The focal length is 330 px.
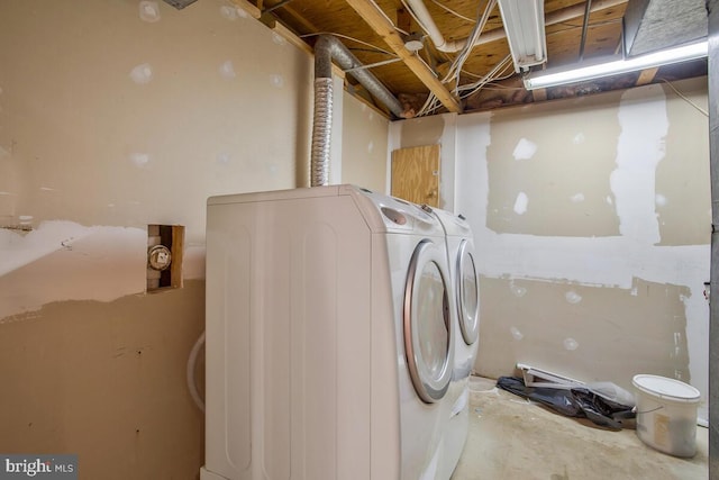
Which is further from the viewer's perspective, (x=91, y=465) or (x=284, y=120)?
(x=284, y=120)

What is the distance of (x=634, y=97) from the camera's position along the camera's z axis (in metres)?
2.65

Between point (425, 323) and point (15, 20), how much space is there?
1734 millimetres

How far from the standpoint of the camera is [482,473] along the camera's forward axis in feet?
6.17

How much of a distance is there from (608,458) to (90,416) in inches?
109

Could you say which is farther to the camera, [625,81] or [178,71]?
[625,81]

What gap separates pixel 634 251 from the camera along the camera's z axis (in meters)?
2.65

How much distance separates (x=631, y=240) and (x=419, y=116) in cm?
220

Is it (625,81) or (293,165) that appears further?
(625,81)

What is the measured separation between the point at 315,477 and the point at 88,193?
1.33 metres

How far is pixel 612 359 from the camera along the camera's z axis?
8.84 ft

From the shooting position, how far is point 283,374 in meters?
1.25

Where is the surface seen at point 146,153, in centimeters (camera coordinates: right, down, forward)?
(-91, -37, 142)

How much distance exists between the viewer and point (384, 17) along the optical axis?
1756 millimetres

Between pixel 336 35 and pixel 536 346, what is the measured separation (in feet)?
9.92

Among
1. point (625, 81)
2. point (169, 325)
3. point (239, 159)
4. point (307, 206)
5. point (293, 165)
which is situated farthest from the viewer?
point (625, 81)

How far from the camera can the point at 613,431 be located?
7.66 feet

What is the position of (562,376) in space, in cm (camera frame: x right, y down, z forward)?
(175, 117, 285)

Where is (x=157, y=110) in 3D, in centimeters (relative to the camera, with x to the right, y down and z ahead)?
(-89, -57, 146)

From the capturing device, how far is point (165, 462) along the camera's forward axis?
1489 mm

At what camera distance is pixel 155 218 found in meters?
1.45

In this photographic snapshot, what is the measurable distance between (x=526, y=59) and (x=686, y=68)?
1.54 metres

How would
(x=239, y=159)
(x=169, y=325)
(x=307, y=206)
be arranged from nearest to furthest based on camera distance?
(x=307, y=206) < (x=169, y=325) < (x=239, y=159)
